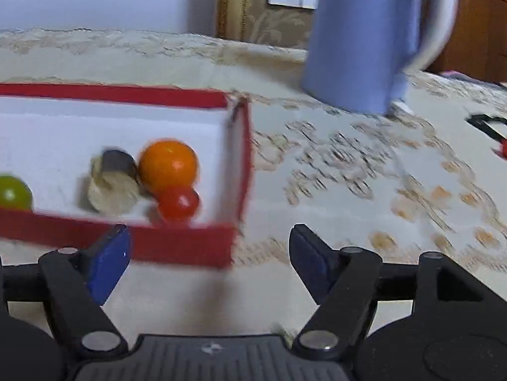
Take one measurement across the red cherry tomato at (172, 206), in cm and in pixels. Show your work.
Actual size: about 2.7 cm
Endpoints: (157, 208), (200, 203)
Size in pixels = sqrt((200 - 157)^2 + (208 - 203)^2) = 43 px
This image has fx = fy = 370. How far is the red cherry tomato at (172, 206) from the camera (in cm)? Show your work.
Depth = focal length * actual size / size in pixels = 370 * 2.7 / 43 = 23.2 cm
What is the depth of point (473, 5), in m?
0.833
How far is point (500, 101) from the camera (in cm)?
53.6
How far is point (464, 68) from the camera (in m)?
0.883
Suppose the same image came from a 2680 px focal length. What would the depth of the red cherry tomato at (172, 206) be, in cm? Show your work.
Depth = focal length * actual size / size in pixels = 2680 * 2.7 / 43 = 168.3 cm
